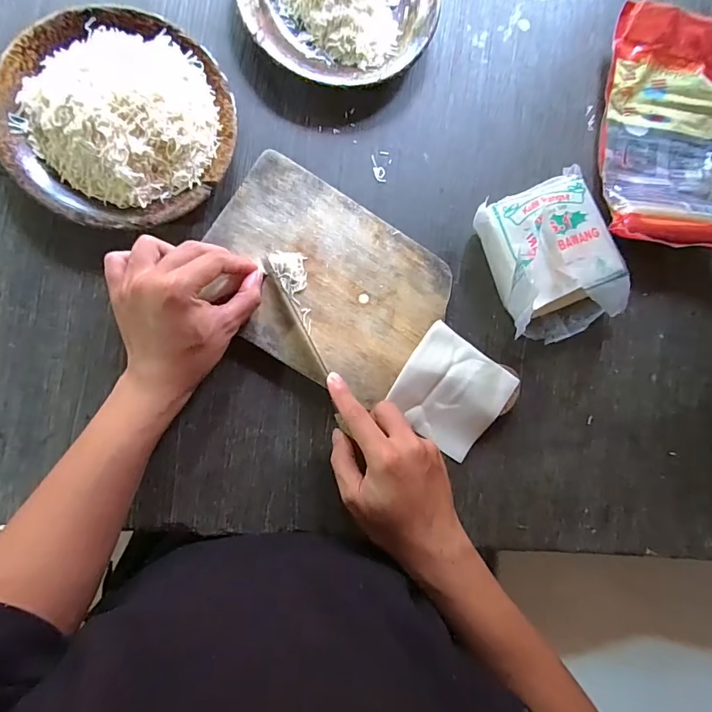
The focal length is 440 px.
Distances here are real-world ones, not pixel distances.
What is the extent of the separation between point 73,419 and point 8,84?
27.6 cm

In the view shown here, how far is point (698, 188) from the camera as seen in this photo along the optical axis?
0.462 metres

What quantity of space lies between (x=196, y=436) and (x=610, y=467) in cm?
40.1

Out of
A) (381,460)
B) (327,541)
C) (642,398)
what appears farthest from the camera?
(642,398)

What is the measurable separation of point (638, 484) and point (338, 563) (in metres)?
0.310

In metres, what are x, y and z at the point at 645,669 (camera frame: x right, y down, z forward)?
(0.529, 0.574, 0.799)

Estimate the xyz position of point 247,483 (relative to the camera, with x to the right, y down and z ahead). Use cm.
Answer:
(-9.6, 11.5, 39.9)

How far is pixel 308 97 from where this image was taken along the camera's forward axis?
42.2 cm

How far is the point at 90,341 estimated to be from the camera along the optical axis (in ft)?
1.268

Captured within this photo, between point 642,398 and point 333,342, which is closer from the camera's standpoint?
point 333,342

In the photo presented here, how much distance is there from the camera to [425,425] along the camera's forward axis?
416mm

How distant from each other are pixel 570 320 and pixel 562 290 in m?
0.046

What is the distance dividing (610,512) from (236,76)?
0.554m

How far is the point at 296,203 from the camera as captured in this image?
40.2cm

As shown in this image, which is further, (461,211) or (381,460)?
(461,211)

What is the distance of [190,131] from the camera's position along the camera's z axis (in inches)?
14.62

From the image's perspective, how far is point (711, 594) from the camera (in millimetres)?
713

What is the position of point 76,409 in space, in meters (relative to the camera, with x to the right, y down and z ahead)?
(-0.237, 0.046, 0.382)

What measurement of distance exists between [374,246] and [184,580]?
1.062 ft

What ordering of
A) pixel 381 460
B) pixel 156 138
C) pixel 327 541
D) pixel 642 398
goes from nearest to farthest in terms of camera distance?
pixel 381 460
pixel 156 138
pixel 327 541
pixel 642 398

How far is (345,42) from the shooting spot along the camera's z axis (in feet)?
1.348

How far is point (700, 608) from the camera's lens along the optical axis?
0.727 m

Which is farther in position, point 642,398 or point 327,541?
point 642,398
